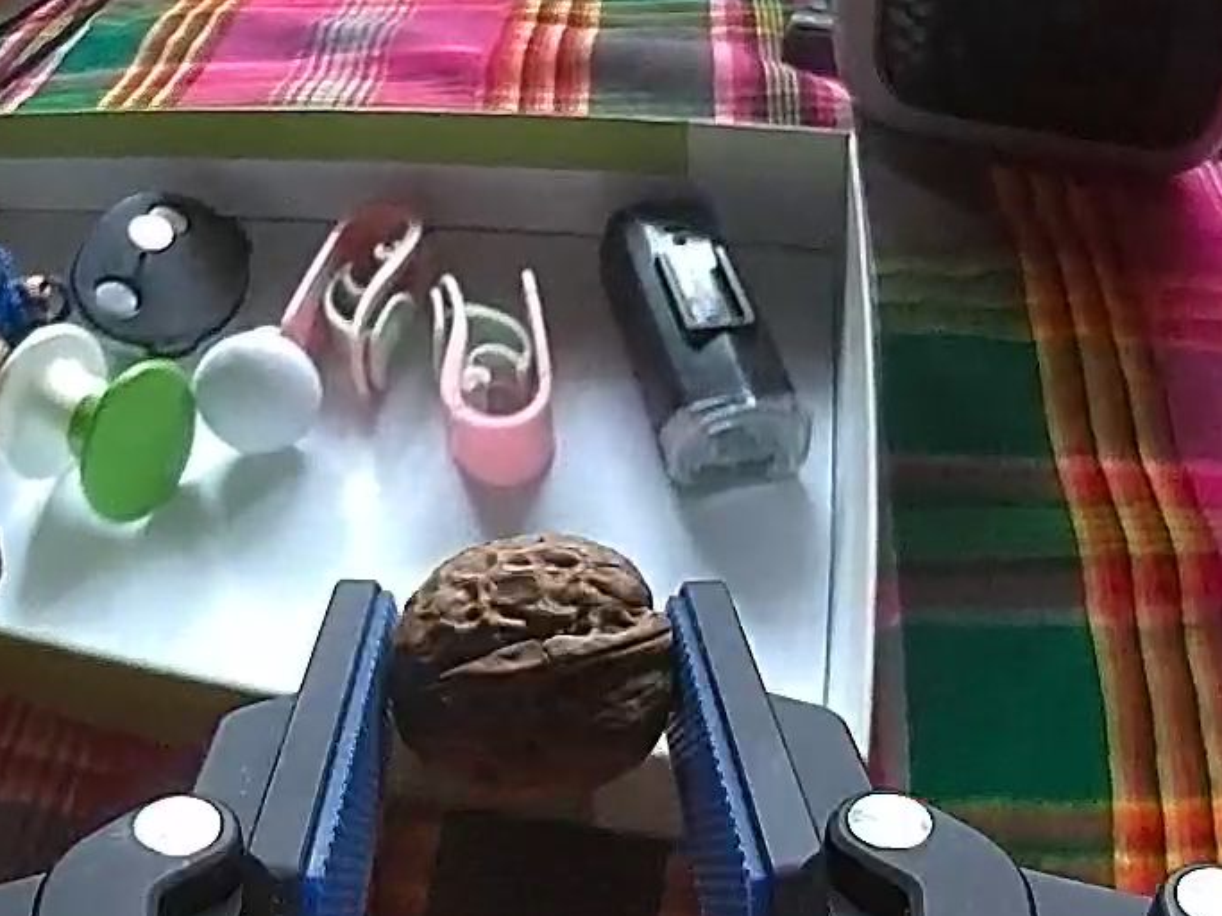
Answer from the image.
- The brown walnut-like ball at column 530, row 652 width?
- 1.1 inches
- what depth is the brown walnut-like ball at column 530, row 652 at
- 4.1 inches
